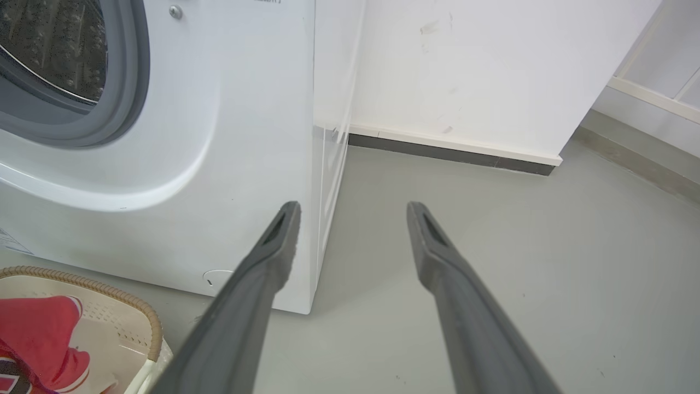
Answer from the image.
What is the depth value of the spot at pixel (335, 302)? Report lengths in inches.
20.5 inches
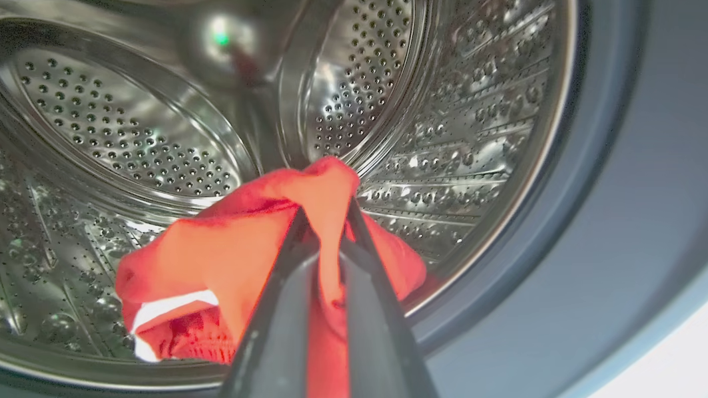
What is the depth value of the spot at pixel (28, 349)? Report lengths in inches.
6.2 inches
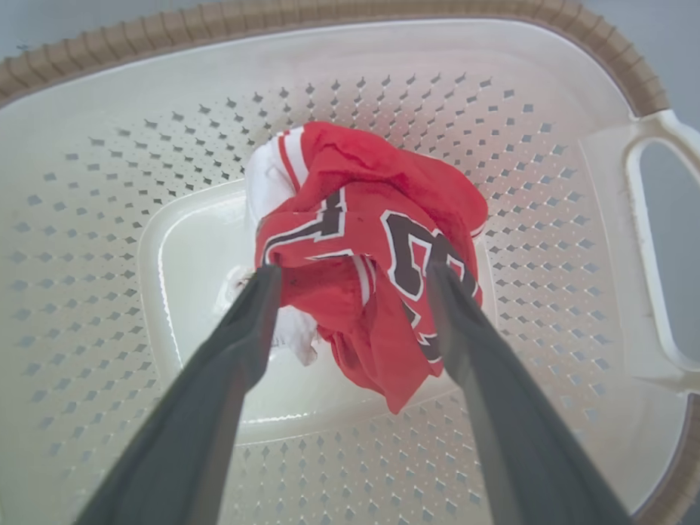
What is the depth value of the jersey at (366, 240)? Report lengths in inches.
6.6 inches
